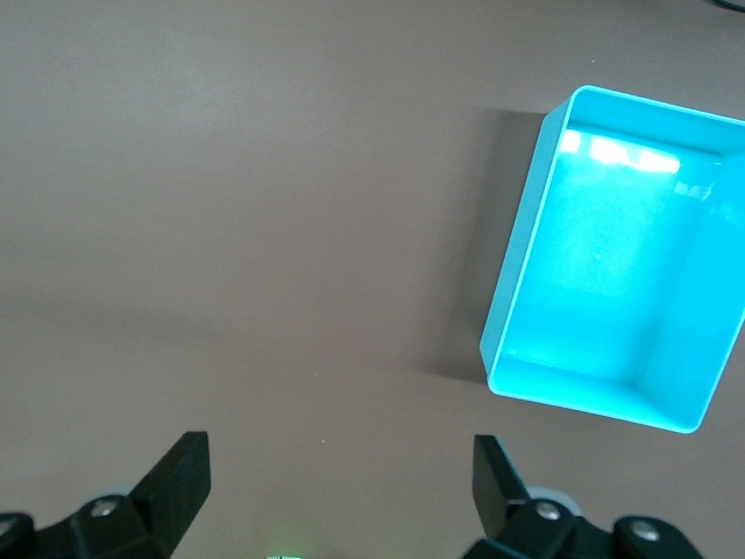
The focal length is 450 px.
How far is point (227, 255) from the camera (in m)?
0.562
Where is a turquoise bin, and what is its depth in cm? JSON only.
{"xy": [614, 320], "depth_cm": 56.7}
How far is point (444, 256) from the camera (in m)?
0.557
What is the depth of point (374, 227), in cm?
55.1
